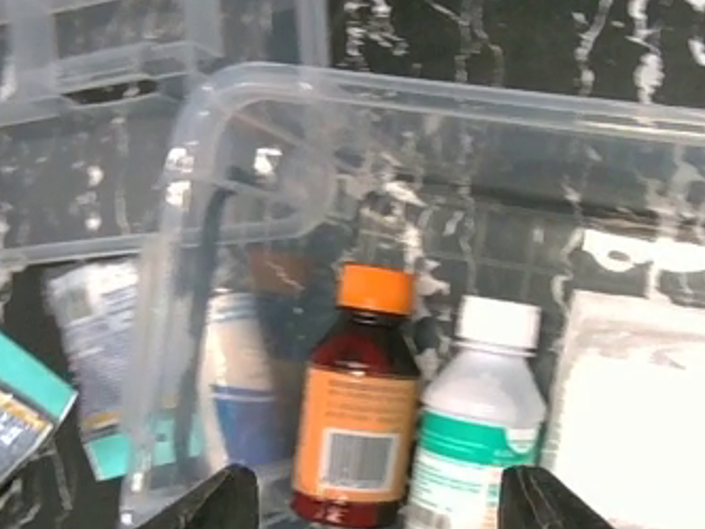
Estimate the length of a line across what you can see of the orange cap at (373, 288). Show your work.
Physical size ≈ 2.7 cm
Endpoints: (340, 284), (411, 294)
Size in the image = √((411 - 340)² + (294 - 284)²) = 72 px
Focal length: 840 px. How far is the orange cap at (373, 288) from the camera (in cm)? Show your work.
Depth = focal length × physical size / size in the image = 840 × 2.7 / 72 = 31.5 cm
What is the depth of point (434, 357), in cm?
34.5
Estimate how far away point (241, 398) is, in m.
0.341
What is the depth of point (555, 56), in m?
0.323
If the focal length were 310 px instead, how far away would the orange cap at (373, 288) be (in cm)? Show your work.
Depth = focal length × physical size / size in the image = 310 × 2.7 / 72 = 11.6 cm
